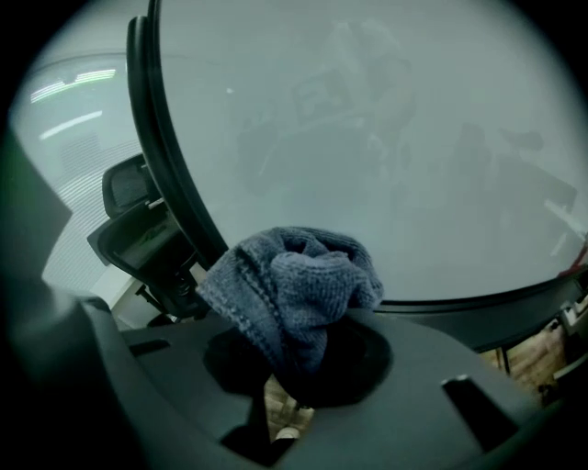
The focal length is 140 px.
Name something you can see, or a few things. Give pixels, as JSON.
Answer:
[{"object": "bunched grey-blue knitted cloth", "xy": [294, 285]}]

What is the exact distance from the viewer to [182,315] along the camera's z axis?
1.973 ft
